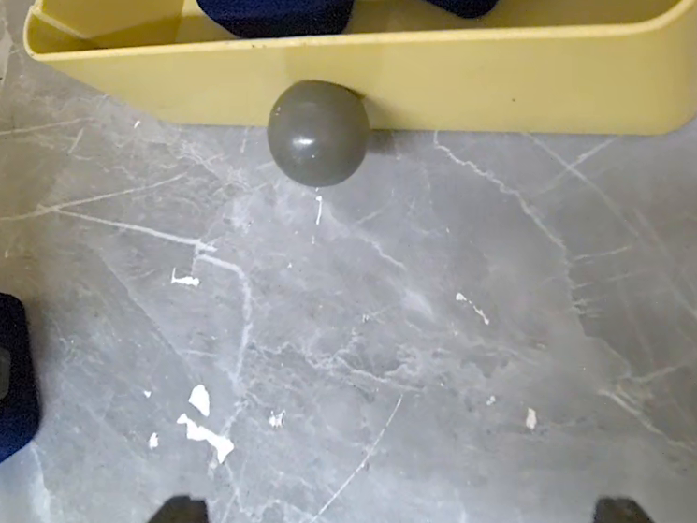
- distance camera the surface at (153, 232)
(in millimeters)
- about 243 mm
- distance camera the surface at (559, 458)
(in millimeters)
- about 164 mm
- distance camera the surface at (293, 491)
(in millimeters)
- about 197 mm
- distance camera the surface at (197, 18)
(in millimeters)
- about 248 mm
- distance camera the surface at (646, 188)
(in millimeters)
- about 164 mm
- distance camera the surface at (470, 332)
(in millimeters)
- about 180 mm
